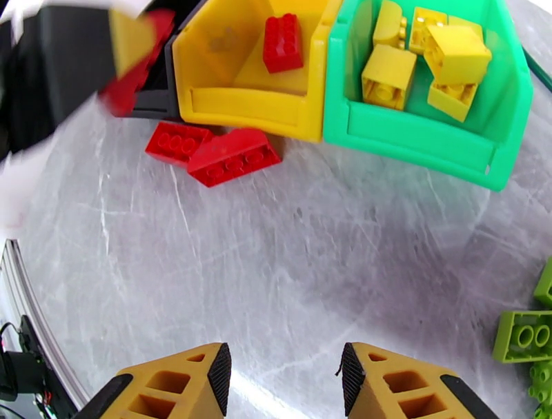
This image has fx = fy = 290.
Relative to the camera, pixel column 54, row 266 sits at a depth of 27.9 centimetres.
Of the two, pixel column 184, row 105 and pixel column 415, row 222, the one nearest the camera is pixel column 415, row 222.
Pixel column 67, row 297 is at a depth of 25.6 centimetres.
The camera is separated from pixel column 428, row 176 by 17.9 centimetres.
